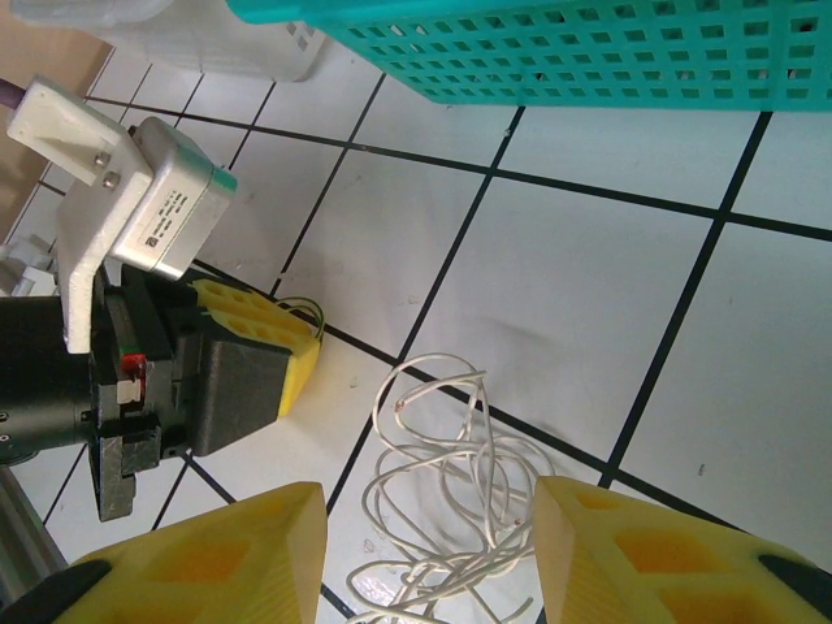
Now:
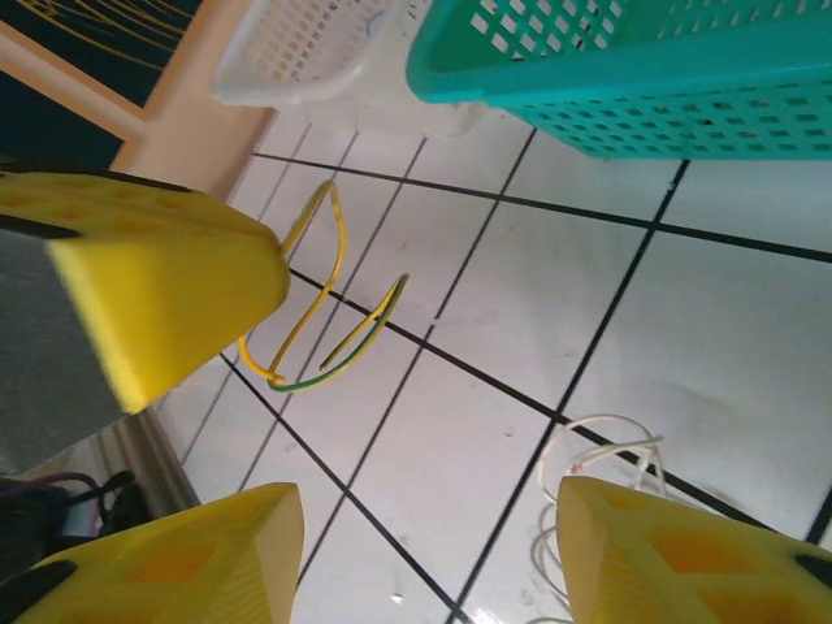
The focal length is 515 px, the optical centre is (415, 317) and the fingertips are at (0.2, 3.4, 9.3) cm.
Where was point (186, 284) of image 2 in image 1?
out of view
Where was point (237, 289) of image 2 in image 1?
out of view
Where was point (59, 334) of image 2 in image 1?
out of view
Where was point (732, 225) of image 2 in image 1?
[561, 170]
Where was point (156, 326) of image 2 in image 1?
out of view
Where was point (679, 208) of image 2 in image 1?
[514, 154]
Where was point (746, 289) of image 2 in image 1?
[571, 230]
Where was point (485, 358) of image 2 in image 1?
[330, 309]
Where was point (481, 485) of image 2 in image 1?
[324, 439]
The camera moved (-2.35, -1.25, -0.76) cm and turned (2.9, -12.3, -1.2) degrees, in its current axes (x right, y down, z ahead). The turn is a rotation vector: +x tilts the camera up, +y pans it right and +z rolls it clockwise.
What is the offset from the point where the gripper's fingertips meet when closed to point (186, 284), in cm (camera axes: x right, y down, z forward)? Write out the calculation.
In image 1: out of view, so can't triangulate
Estimated depth ≈ 9.8 cm
Right of the camera = (x − centre x) × depth ÷ focal length = (186 − 415) × 9.8 ÷ 515 = -4.4 cm
Down from the camera = (y − centre y) × depth ÷ focal length = (284 − 317) × 9.8 ÷ 515 = -0.6 cm
Offset = (right, down, depth) − fingertips = (-4.4, -0.6, 9.8) − (0.2, 3.4, 9.3) = (-4.6, -4.0, 0.5) cm
Would closing now pinch that exact spot? no
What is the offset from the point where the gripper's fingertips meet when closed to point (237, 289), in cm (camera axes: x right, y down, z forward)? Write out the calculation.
In image 1: out of view, so can't triangulate
Estimated depth ≈ 10.4 cm
Right of the camera = (x − centre x) × depth ÷ focal length = (237 − 415) × 10.4 ÷ 515 = -3.6 cm
Down from the camera = (y − centre y) × depth ÷ focal length = (289 − 317) × 10.4 ÷ 515 = -0.6 cm
Offset = (right, down, depth) − fingertips = (-3.6, -0.6, 10.4) − (0.2, 3.4, 9.3) = (-3.8, -4.0, 1.1) cm
Would closing now pinch that exact spot? no
